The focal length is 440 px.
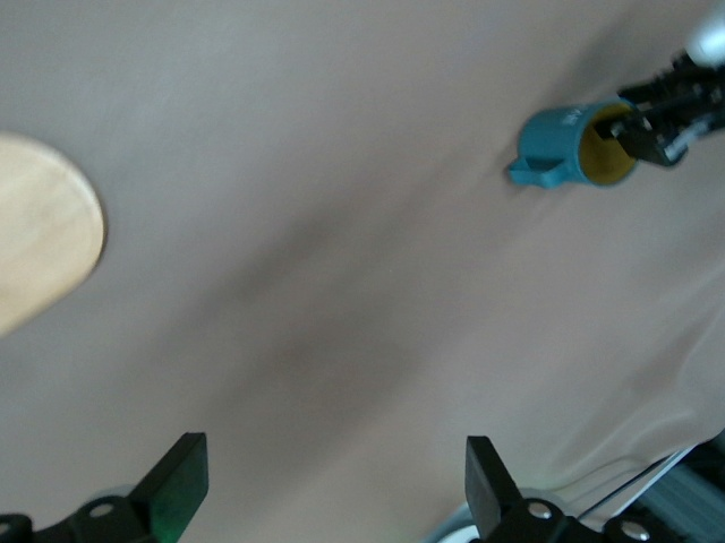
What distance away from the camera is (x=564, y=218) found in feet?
1.74

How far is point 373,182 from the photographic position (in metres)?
0.45

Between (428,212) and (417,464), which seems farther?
(417,464)

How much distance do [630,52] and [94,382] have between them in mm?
667

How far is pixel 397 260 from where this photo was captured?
478mm

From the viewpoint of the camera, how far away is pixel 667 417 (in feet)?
2.29

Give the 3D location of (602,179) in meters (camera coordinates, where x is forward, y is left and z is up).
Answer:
(0.433, -0.235, 0.096)

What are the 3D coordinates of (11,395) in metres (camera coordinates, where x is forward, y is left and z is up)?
(0.401, 0.326, -0.110)

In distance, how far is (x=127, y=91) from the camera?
361mm

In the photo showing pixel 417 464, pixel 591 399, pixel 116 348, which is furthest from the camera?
pixel 591 399

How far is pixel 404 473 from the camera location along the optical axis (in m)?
0.57

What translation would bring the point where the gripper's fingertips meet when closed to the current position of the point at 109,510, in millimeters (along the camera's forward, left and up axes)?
(-62, 50, 7)

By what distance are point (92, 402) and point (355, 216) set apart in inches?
12.43

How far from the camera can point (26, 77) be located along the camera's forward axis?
1.112 ft

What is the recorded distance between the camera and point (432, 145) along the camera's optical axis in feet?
1.49

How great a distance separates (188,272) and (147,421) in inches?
6.50

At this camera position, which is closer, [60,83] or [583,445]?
[60,83]

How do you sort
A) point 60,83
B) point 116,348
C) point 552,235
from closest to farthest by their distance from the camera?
point 60,83 < point 116,348 < point 552,235

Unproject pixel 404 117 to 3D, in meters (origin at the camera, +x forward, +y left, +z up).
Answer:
(0.436, -0.039, 0.158)

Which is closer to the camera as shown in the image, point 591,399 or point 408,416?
point 408,416

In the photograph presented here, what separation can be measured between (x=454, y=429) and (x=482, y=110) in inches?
15.39

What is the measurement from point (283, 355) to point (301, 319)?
0.04m

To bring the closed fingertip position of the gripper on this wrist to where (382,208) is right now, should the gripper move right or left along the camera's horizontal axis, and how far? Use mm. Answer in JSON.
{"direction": "right", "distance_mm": 27}

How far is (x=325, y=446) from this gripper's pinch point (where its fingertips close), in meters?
0.38

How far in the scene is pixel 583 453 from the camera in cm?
66.1

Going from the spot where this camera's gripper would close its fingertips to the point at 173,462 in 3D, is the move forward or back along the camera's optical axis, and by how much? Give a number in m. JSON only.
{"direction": "back", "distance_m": 0.037}

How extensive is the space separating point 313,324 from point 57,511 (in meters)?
0.32
